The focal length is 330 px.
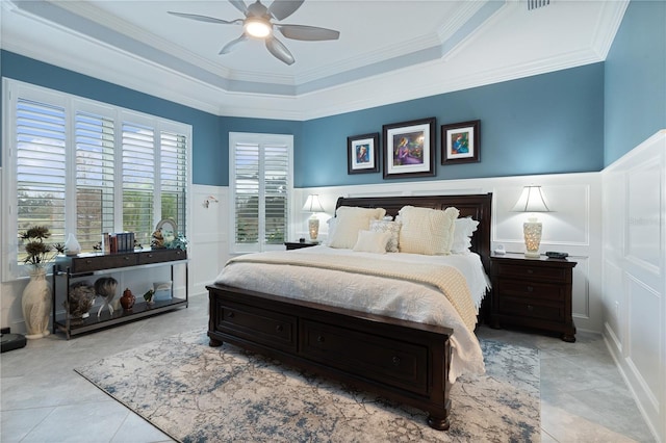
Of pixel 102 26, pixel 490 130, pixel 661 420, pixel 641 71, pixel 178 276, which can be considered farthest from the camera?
pixel 178 276

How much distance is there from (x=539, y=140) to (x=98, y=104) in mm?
5089

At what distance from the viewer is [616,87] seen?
294 centimetres

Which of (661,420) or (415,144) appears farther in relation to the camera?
(415,144)

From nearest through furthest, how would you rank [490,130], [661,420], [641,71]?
1. [661,420]
2. [641,71]
3. [490,130]

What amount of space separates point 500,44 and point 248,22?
2484mm

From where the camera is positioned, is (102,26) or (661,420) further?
(102,26)

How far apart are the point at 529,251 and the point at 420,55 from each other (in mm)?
2500

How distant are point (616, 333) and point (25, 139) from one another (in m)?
5.72

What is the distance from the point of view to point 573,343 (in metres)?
3.13

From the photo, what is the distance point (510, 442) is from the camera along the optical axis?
5.78 feet

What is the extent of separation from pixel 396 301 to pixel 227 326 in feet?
5.37

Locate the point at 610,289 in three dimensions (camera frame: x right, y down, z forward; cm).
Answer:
(254, 63, 306)

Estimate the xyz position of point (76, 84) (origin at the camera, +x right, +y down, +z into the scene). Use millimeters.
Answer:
(-2855, -1523, 3713)

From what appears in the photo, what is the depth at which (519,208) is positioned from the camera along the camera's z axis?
3.62 meters

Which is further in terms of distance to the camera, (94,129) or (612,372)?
(94,129)

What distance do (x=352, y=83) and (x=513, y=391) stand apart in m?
3.86

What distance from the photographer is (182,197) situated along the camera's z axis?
16.0 ft

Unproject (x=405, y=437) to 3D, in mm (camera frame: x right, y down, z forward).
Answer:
(394, 1178, 1819)

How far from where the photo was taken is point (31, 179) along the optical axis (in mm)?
3373

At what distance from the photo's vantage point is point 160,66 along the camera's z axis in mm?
3914

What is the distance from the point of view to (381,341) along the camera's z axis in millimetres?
2131

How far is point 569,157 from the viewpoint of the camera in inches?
142
